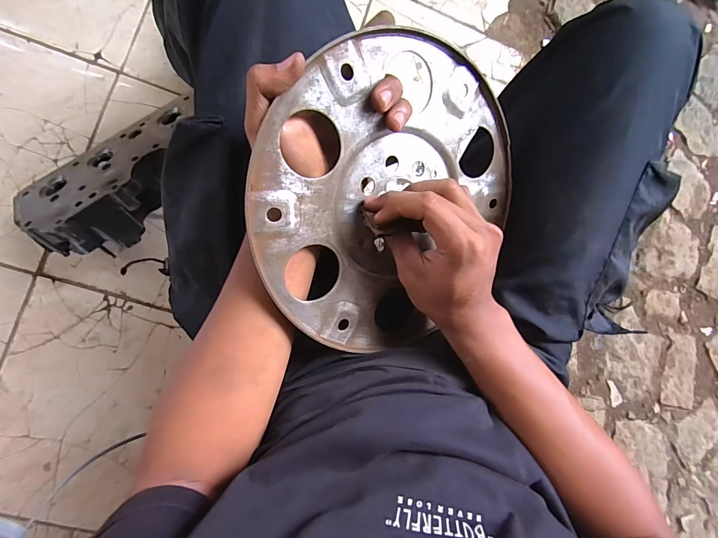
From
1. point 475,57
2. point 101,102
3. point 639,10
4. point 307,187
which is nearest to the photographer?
point 307,187

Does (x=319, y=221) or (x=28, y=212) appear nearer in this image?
(x=319, y=221)

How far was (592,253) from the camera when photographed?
1.122 ft

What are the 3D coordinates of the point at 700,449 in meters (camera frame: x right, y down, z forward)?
(0.863, 0.456, 0.902)

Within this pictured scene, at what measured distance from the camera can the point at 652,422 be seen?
87.6 cm

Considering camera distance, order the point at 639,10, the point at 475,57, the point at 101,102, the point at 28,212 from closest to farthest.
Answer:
the point at 639,10 < the point at 28,212 < the point at 101,102 < the point at 475,57

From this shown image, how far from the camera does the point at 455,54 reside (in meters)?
0.30

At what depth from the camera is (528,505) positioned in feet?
0.89

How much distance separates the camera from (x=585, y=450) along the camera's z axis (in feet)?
1.02

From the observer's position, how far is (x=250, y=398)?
294mm

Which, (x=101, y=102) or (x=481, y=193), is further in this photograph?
(x=101, y=102)

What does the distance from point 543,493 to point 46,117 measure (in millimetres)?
940

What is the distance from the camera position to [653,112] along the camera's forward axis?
0.32 m

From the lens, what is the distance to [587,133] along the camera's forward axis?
0.32 m

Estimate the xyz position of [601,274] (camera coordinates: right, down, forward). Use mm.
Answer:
(241, 5, 355)

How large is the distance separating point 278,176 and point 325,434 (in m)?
0.20

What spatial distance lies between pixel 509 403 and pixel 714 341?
39.90 inches

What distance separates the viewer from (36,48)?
671 mm

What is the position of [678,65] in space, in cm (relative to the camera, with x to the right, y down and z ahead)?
(27.8, -17.7, 31.2)

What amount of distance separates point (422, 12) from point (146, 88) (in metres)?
0.61

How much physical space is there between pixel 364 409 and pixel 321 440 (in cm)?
3.9

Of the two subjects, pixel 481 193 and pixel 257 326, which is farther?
pixel 481 193

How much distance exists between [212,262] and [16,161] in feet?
2.01
